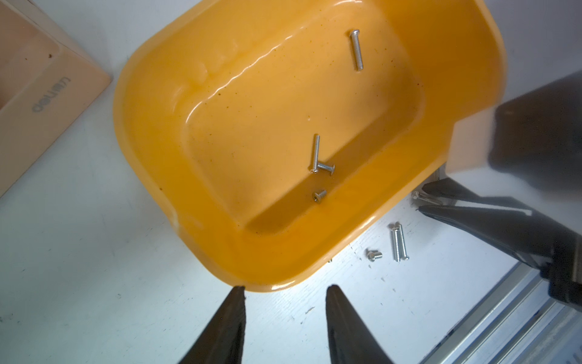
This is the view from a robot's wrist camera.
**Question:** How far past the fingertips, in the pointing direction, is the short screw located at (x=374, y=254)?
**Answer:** ~84 mm

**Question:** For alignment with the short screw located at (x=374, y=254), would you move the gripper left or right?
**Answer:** right

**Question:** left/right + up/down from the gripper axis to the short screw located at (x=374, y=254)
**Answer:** 84 mm right; 62 mm down

